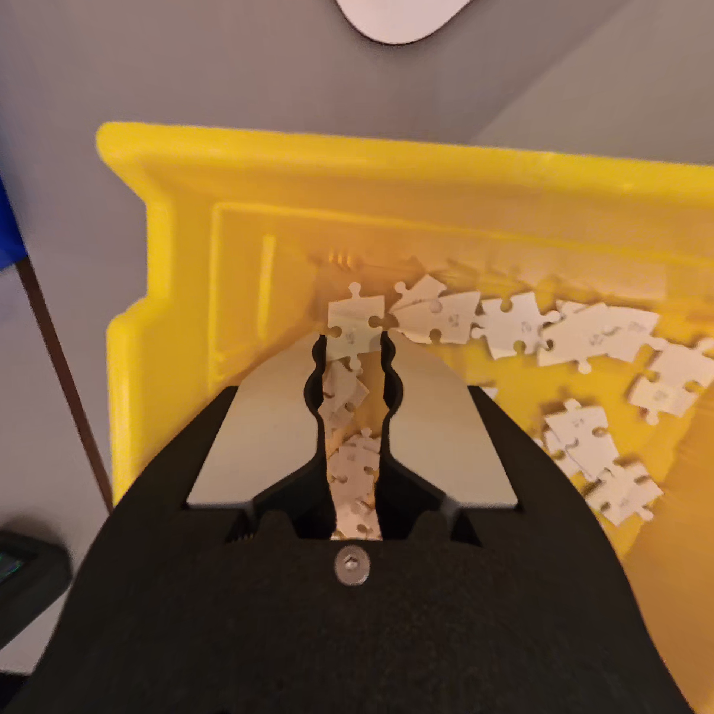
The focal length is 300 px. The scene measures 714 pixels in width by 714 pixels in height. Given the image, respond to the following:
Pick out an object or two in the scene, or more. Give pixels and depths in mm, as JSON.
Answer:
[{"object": "bright yellow bin", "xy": [270, 185], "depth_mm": 61}]

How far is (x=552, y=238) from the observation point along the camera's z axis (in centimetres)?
7.7

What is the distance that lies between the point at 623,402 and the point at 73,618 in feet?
0.638

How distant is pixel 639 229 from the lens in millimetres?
62

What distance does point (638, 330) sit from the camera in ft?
0.427

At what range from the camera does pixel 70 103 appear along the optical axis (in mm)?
154

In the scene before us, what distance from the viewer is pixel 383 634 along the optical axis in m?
0.042

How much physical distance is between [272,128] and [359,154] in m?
0.126

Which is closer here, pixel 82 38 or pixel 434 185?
pixel 434 185

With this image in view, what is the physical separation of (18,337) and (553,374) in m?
0.336

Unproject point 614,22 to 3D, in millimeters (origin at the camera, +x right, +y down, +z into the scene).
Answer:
(99, -129, 115)

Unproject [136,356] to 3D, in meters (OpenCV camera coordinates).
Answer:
(-0.048, 0.000, 0.065)

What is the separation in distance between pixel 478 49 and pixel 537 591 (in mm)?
181

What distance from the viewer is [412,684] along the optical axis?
3.8 centimetres

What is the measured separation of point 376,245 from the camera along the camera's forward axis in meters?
0.103

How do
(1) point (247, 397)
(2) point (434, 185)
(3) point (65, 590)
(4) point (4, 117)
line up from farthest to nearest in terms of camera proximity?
(3) point (65, 590) > (4) point (4, 117) > (1) point (247, 397) > (2) point (434, 185)

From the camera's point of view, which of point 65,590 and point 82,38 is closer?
point 82,38

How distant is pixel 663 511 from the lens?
0.141m
